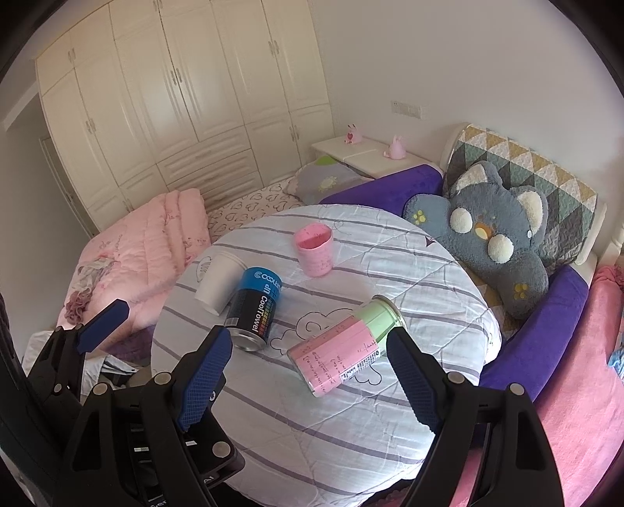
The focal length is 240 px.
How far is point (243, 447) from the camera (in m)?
0.224
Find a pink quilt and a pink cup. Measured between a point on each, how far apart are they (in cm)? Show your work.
Pink quilt: at (150, 247), depth ≈ 94.0 cm
Pink cup: at (312, 261), depth ≈ 37.9 cm
Difference in the image plane ≈ 73.7 cm
Depth difference = 94.0 − 37.9 = 56.1 cm
Total distance = √(difference in the image plane² + depth difference²) = √(73.7² + 56.1²) = 92.6 cm
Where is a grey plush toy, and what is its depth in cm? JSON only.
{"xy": [492, 227], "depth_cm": 60.8}
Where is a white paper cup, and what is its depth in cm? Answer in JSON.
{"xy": [224, 273], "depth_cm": 37.4}
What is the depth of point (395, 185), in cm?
85.5
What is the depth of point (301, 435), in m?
0.231
